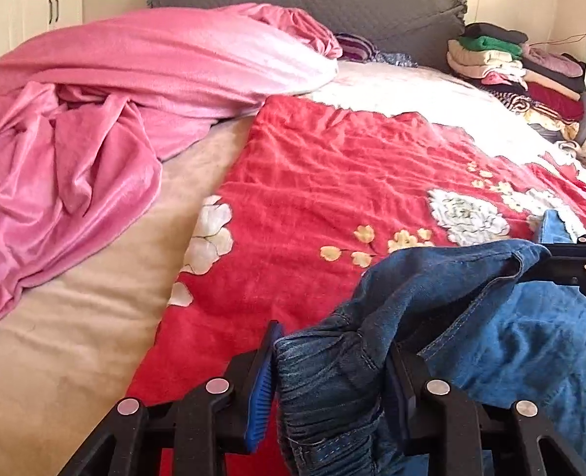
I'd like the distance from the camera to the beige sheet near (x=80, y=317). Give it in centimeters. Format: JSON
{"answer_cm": 22.1}
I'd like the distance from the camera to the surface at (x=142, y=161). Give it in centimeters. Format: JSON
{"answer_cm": 33.2}
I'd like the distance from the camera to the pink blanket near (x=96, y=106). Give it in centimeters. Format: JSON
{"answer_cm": 32.2}
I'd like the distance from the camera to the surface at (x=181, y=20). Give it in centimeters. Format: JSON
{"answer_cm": 39.6}
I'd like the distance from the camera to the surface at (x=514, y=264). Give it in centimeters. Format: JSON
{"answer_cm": 12.5}
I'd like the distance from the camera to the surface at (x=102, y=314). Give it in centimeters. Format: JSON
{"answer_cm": 22.6}
